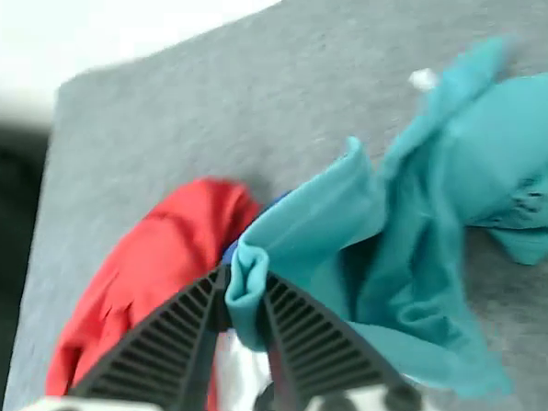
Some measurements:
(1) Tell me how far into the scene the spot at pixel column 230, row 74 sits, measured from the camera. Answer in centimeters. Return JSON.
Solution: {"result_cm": 47.4}
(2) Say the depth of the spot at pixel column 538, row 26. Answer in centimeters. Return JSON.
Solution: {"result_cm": 35.5}
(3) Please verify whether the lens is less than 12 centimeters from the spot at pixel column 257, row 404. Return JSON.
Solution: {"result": false}
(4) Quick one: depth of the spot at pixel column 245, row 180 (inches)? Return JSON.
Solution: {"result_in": 16.4}
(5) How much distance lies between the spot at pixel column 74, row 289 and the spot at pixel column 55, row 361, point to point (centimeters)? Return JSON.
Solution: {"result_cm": 14.4}
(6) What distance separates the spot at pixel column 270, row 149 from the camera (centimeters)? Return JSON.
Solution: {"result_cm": 41.7}
